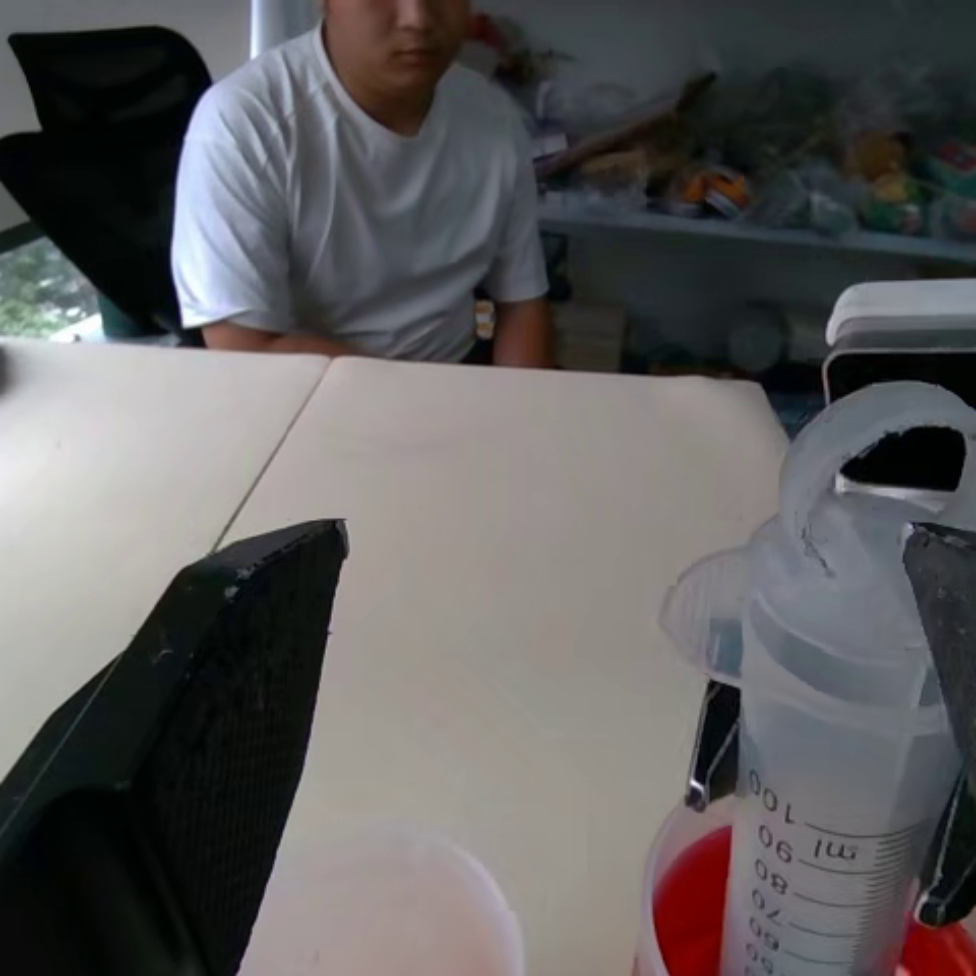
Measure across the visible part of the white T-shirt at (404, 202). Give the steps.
Actual size: about 43.8 cm
Opposite edges: (182, 167), (536, 223)
Size in pixels = sqrt((536 - 182)^2 + (223 - 167)^2) = 358 px
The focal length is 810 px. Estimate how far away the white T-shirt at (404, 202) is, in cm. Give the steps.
Distance = focal length * actual size / size in pixels = 810 * 43.8 / 358 = 99.1 cm
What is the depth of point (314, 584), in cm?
9.2
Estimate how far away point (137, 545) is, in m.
0.48
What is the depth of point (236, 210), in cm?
89.0
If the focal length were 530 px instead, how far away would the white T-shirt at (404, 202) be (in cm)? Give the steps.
Distance = focal length * actual size / size in pixels = 530 * 43.8 / 358 = 64.8 cm
